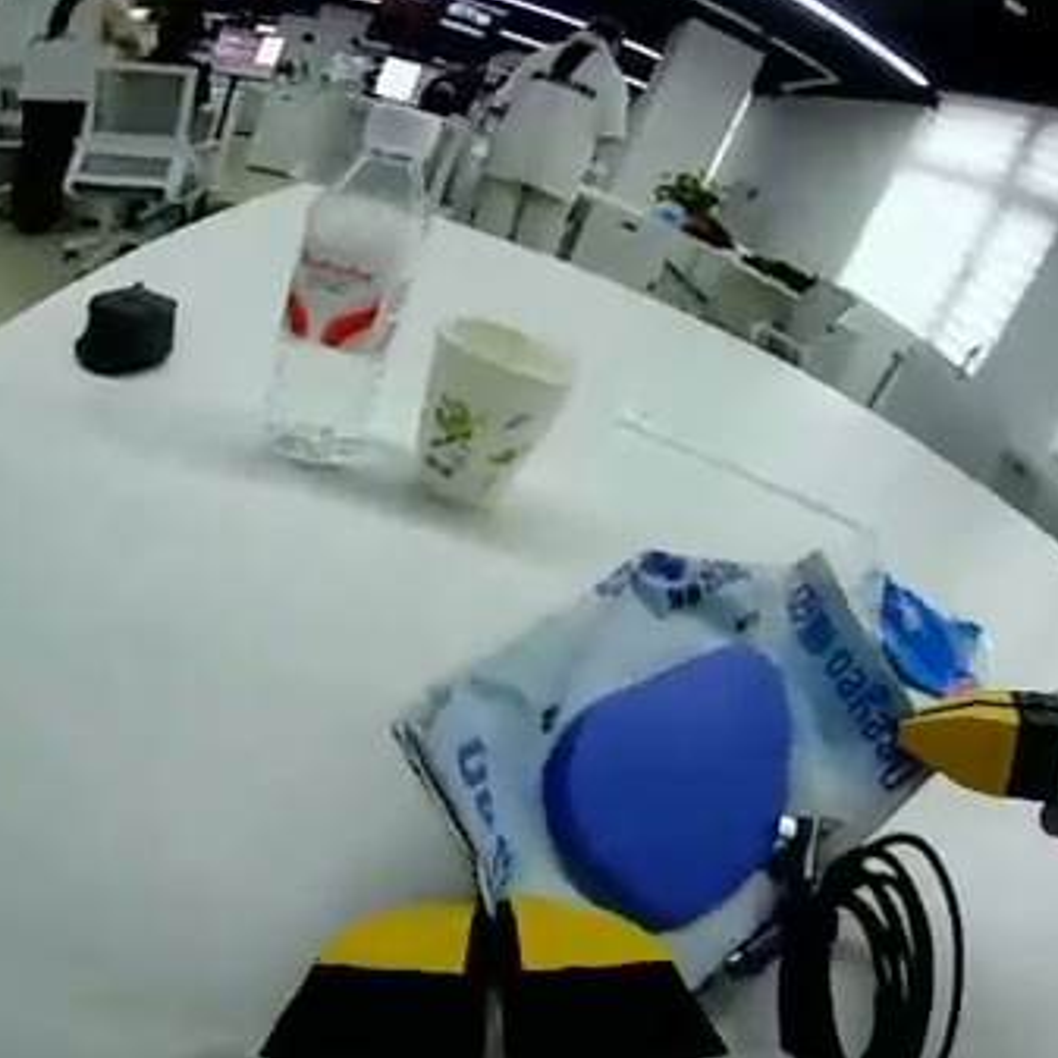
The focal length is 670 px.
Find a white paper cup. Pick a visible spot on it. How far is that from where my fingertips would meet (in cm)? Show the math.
Where the fingertips would meet: pixel (480, 860), depth ≈ 12.4 cm
White paper cup: pixel (503, 387), depth ≈ 29.0 cm
Ahead = object depth - fingertip depth = 29.0 - 12.4 = 16.6 cm
Right of the fingertips ≈ 0.7 cm
Down from the fingertips ≈ -14.8 cm
Total distance = √(ahead² + right² + down²) = √(16.6² + 0.7² + (-14.8)²) = 22.3 cm
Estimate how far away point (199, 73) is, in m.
1.681
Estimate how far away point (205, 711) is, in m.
0.204
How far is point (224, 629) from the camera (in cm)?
23.1
